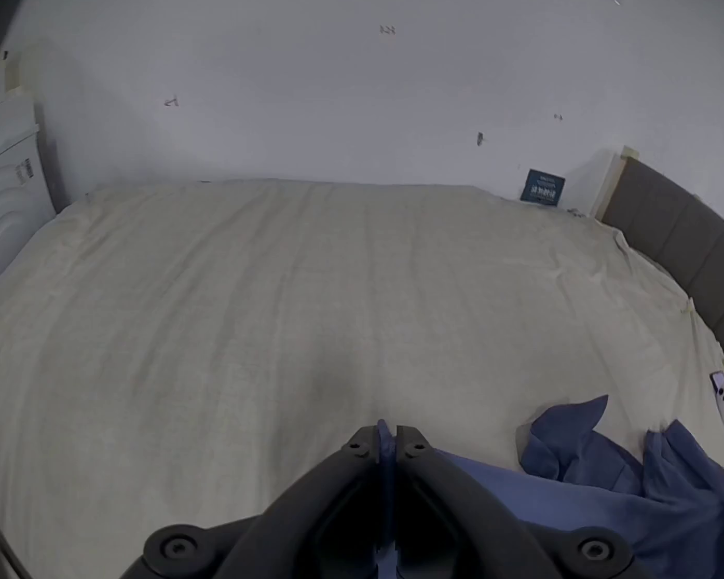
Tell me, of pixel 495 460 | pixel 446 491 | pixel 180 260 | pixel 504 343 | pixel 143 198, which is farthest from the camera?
pixel 143 198

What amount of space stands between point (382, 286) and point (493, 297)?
0.193 meters

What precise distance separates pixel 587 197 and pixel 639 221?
283 millimetres

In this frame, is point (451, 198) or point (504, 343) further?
point (451, 198)

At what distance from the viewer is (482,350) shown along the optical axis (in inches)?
14.82

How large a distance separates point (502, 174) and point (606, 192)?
0.475 m

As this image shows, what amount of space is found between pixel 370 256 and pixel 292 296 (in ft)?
0.550

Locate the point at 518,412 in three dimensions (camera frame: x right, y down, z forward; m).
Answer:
(0.190, 0.152, 0.306)

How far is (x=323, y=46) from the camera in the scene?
0.630 m

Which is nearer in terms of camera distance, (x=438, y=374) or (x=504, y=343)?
(x=438, y=374)

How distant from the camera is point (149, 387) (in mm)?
286

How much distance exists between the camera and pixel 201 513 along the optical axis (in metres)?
0.197

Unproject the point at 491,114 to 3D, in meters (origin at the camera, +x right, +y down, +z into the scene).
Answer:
(0.390, -0.556, 0.757)

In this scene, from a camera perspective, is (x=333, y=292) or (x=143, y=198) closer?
(x=333, y=292)

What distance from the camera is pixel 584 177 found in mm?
870

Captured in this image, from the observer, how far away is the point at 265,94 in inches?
27.79

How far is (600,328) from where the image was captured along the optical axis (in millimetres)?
424

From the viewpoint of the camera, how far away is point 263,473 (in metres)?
0.238

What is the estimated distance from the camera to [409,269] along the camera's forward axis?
502 millimetres

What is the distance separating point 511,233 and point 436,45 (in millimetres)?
579

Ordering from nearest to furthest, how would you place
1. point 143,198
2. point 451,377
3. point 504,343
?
point 451,377, point 504,343, point 143,198

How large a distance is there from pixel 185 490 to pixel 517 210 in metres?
0.985

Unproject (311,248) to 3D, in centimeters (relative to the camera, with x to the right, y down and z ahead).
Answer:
(-9.3, -7.4, 52.6)
